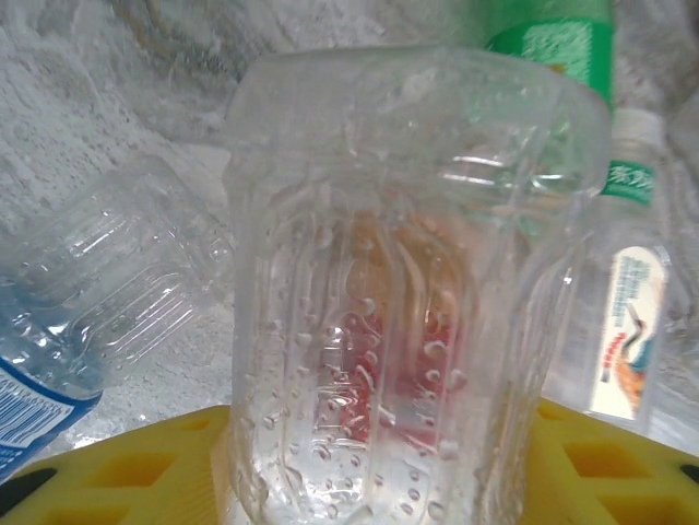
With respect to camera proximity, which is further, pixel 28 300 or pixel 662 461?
pixel 28 300

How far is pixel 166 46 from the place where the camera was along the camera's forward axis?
0.19 metres

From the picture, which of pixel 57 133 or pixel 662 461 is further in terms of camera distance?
pixel 57 133

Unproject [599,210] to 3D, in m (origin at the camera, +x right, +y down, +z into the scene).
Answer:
(0.117, -0.025, 0.203)

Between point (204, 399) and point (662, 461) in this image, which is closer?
point (662, 461)

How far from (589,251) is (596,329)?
3.5 centimetres

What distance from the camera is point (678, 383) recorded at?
11.05 inches

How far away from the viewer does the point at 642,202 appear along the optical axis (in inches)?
8.24

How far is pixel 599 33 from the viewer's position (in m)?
0.18

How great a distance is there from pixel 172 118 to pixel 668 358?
0.33 metres

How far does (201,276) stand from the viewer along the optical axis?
19.9 cm

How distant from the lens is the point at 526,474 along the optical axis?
0.213 ft

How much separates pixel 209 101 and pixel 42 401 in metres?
0.14

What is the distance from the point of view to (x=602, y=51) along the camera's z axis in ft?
0.60

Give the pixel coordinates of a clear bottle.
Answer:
[404, 273]

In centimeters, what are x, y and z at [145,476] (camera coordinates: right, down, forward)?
(-3.4, 3.5, 6.9)

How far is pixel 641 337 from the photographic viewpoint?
0.634 feet

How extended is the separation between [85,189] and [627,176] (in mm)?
252
